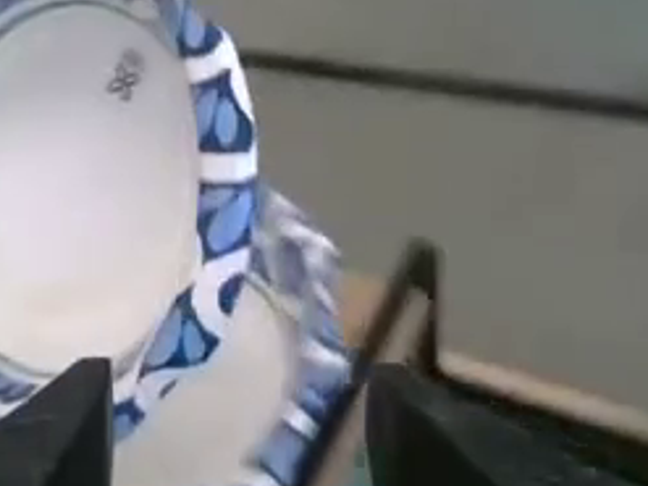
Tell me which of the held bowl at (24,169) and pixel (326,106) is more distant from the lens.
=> pixel (326,106)
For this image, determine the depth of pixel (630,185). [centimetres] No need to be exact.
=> around 171 cm
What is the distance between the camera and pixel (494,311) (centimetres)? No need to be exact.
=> around 151 cm
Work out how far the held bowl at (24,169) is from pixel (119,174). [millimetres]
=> around 44 mm
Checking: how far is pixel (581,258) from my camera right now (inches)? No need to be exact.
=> around 62 in
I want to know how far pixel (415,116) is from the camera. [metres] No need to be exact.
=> around 1.89 m
